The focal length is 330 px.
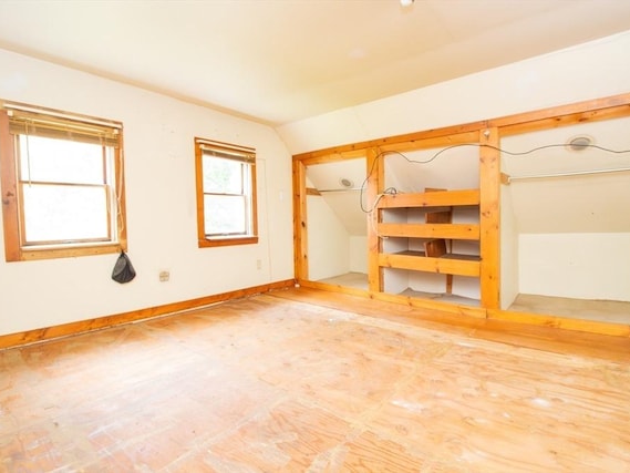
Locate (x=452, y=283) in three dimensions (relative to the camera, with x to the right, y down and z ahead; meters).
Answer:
(1.74, 0.59, 4.10)

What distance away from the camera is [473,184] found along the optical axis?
375 centimetres

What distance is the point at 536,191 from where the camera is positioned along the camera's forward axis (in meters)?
3.32

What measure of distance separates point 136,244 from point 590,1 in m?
3.80

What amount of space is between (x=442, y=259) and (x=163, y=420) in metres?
2.73

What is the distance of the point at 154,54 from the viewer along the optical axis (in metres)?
2.51

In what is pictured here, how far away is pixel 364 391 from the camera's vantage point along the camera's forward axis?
1797 mm

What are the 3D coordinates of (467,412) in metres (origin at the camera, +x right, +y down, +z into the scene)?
(0.74, 0.85, 1.57)

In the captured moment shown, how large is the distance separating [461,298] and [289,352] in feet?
8.14

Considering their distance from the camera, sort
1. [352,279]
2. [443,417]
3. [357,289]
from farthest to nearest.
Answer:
[352,279] > [357,289] > [443,417]

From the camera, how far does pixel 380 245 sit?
3849 millimetres

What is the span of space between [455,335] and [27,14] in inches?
142

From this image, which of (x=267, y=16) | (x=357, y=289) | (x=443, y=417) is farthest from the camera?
(x=357, y=289)

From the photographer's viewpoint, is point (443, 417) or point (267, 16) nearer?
point (443, 417)

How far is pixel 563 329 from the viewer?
8.70 feet

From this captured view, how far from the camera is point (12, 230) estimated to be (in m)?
2.54

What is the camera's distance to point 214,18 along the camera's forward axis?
205 cm

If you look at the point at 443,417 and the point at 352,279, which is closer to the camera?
the point at 443,417

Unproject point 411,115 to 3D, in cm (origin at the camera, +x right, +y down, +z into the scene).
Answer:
(99, -123, 333)

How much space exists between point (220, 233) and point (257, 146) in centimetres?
120

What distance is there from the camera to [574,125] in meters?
2.66

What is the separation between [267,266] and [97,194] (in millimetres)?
2044
